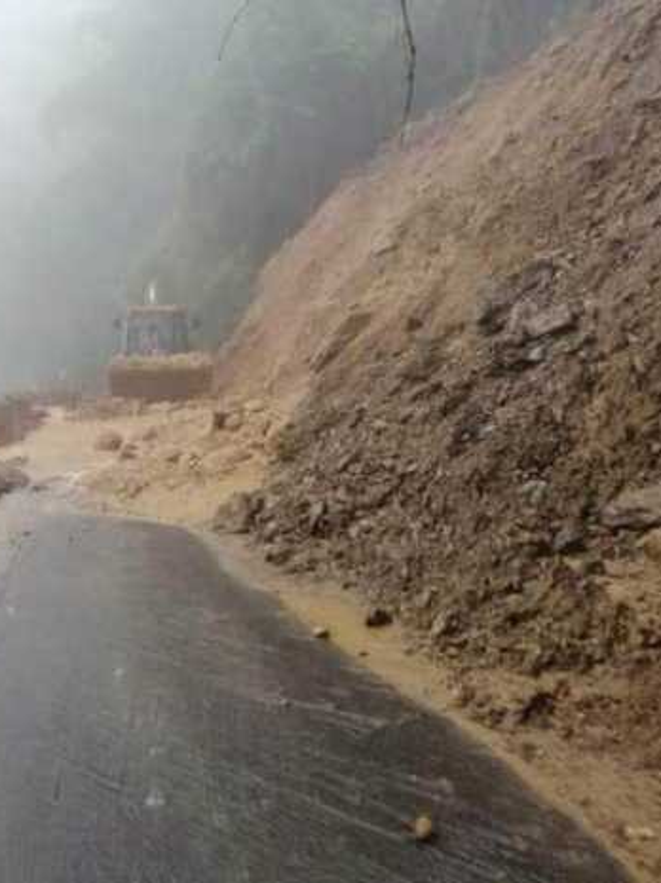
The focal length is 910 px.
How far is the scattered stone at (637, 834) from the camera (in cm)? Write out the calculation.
Edge pixels: (622, 832), (657, 834)
Real size ≈ 17.4 cm
Apparent size = √((657 - 622)² + (834 - 832)²) = 35 px
Depth = focal length · real size / apparent size = 910 · 17.4 / 35 = 452.4 cm
